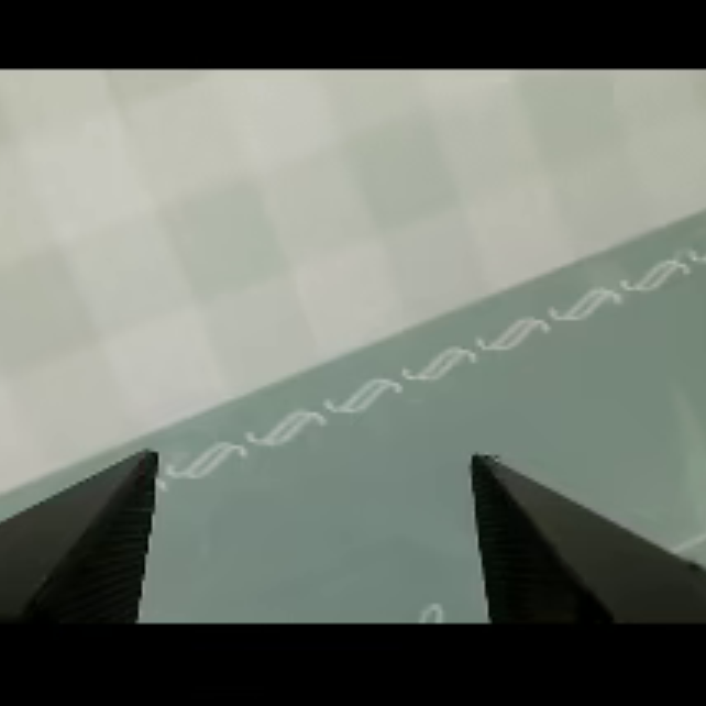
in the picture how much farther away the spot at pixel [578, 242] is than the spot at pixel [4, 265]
About 47 millimetres.
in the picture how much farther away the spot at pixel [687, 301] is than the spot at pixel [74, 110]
About 58 millimetres.
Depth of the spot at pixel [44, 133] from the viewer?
About 293 millimetres.
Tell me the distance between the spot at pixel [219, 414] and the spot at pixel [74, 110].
About 128 millimetres.
